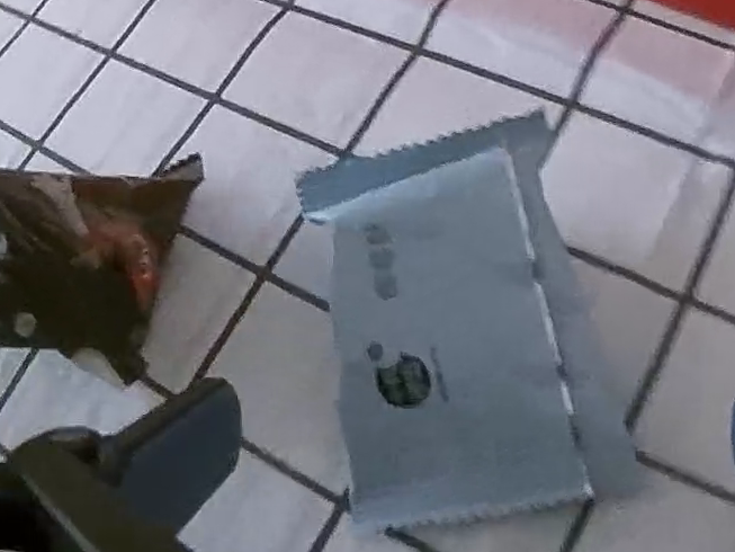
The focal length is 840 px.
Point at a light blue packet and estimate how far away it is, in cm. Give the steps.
Location: (464, 352)
Edges: (433, 140), (501, 518)
Size in pixels = √((501 − 433)² + (518 − 140)²) = 384 px
Real size ≈ 8.4 cm
Distance from the camera = focal length × real size ÷ size in pixels = 840 × 8.4 ÷ 384 = 18.4 cm
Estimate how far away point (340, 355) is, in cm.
17.3
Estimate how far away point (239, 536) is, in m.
0.170
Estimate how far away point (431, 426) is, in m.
0.169
